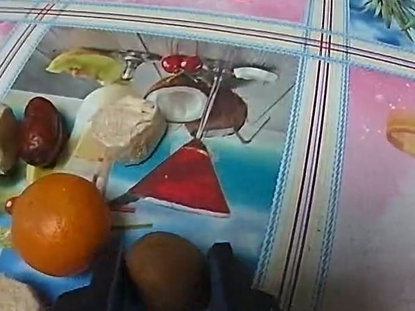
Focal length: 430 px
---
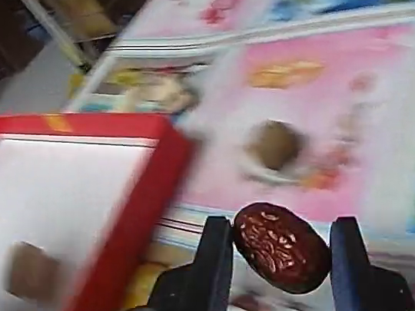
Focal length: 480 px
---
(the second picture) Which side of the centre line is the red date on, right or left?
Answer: Right.
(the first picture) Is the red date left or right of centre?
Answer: Left.
